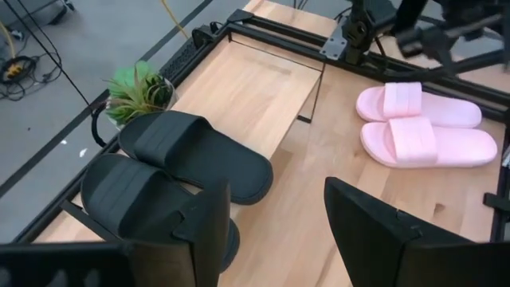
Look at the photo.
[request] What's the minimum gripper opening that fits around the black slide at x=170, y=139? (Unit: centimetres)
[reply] My estimate is 8.9 centimetres.
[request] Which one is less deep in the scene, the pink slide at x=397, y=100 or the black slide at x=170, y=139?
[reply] The black slide is closest.
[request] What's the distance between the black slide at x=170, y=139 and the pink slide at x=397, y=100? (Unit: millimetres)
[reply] roughly 465 millimetres
